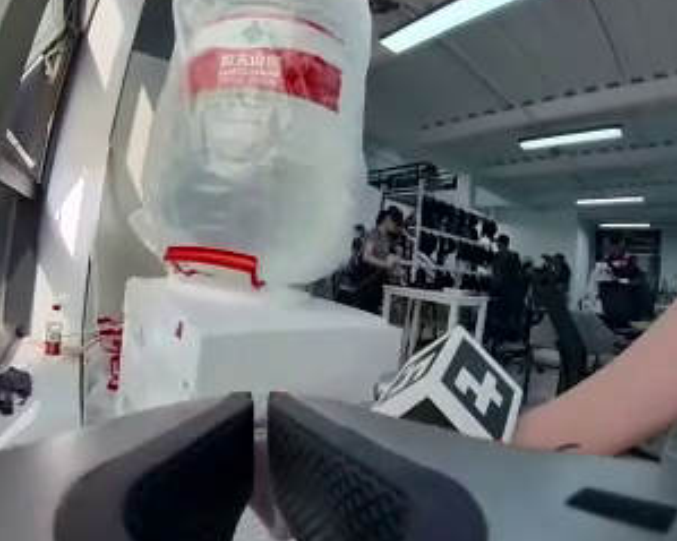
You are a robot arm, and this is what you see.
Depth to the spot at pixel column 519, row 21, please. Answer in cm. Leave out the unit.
223.7

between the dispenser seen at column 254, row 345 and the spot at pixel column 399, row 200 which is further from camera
spot at pixel column 399, row 200

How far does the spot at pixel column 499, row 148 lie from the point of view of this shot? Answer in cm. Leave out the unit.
443.2

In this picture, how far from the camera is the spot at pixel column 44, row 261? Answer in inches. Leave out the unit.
44.6

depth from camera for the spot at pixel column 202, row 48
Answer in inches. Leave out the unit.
11.8

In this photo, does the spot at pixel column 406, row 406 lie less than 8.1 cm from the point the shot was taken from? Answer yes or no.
no

